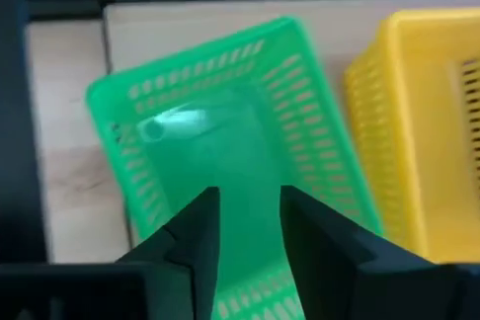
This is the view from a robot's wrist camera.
Question: The green basket at <218, 117> is where the yellow basket at <440, 78> has to end up. Which way does it move, left or right?
Answer: left

Question: Is 40 centimetres forward too short, in the sense that the gripper's fingertips would stop short of the yellow basket at <440, 78>? (Y/N)
Answer: N

